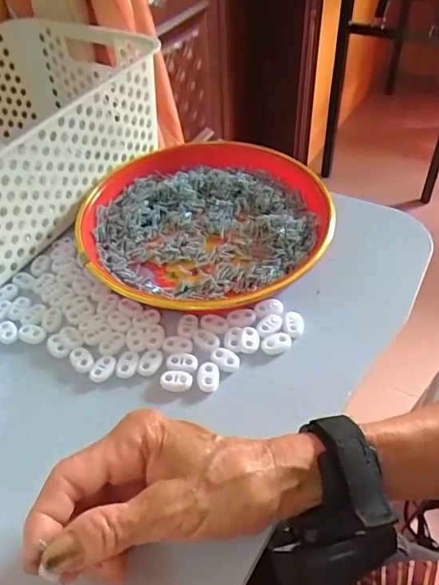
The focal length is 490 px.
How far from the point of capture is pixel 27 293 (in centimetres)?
41.0

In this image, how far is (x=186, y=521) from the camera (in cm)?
22.4

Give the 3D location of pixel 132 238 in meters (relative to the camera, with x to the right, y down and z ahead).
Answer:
(-0.077, -0.048, 0.439)

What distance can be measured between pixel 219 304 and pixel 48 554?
195mm

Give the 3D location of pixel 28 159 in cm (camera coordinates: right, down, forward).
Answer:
(-14.9, -10.4, 38.5)

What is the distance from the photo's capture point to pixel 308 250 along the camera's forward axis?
0.410 m

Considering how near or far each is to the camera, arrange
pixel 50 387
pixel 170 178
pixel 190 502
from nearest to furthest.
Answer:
pixel 190 502, pixel 50 387, pixel 170 178

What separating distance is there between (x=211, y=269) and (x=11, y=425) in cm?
19.0

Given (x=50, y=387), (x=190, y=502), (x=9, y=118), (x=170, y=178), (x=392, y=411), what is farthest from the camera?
(x=392, y=411)

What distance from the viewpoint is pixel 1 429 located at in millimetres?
328

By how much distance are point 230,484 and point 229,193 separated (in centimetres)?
30.3

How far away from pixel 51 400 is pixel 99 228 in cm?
16.6

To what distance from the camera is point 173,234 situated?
447 mm

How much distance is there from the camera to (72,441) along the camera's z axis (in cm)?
32.3

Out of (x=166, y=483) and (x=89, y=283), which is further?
(x=89, y=283)

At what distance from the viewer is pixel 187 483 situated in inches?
9.04

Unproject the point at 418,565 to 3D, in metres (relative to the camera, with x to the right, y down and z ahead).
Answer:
(0.160, 0.220, 0.399)

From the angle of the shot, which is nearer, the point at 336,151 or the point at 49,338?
the point at 49,338

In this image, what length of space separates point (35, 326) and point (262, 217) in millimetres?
214

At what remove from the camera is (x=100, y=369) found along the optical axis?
1.155 ft

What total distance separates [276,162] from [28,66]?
31.1cm

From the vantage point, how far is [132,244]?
1.428 feet
